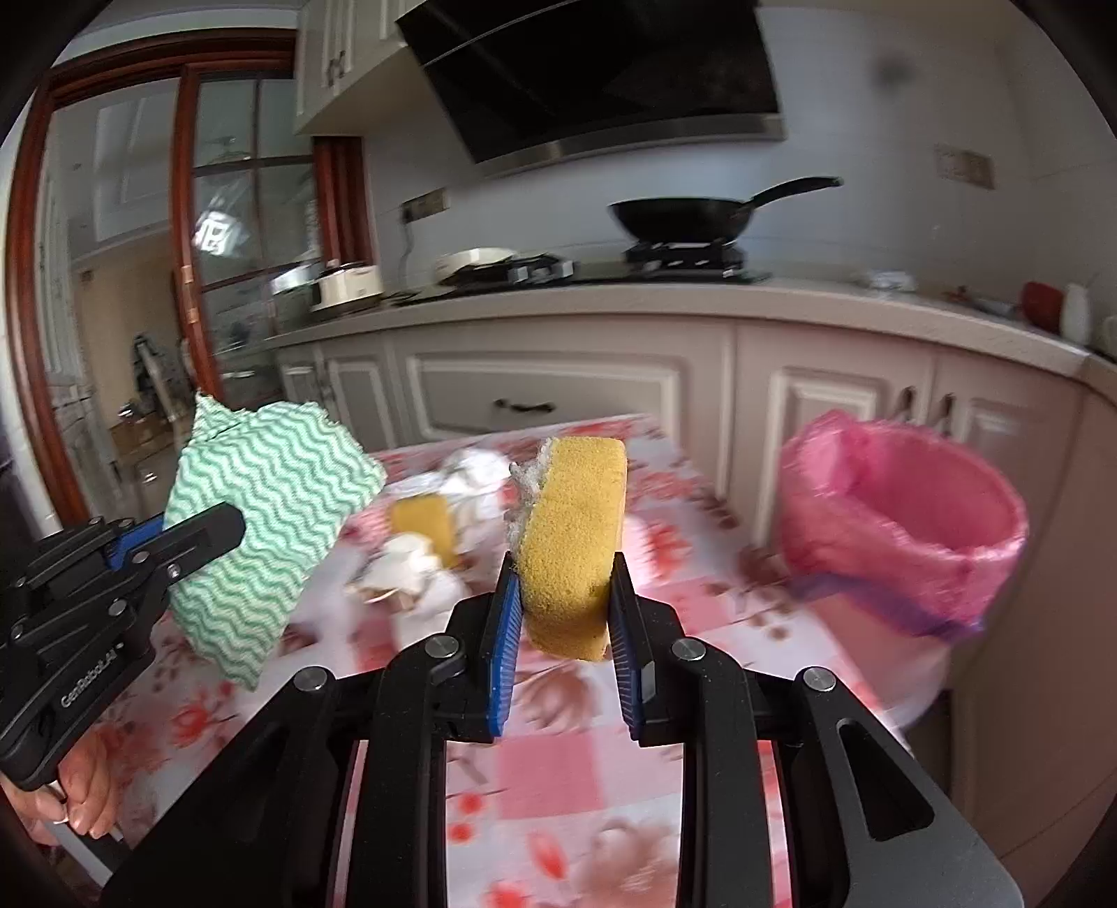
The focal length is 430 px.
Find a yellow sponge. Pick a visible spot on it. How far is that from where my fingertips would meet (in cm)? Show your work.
Where the fingertips would meet: pixel (565, 580), depth ≈ 12.9 cm
Yellow sponge: pixel (572, 531), depth ≈ 11.5 cm
Forward = object depth - fingertip depth = 11.5 - 12.9 = -1.4 cm
Right of the fingertips ≈ 0.2 cm
Down from the fingertips ≈ -1.8 cm
Straight-line distance = sqrt(forward^2 + right^2 + down^2) = sqrt((-1.4)^2 + 0.2^2 + (-1.8)^2) = 2.3 cm
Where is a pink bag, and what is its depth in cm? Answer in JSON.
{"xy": [916, 547], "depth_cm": 20.9}
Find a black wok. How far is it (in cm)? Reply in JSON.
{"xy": [649, 218], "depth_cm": 70.5}
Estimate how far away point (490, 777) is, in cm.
19.4
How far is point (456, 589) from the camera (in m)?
0.296
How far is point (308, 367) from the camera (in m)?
1.180
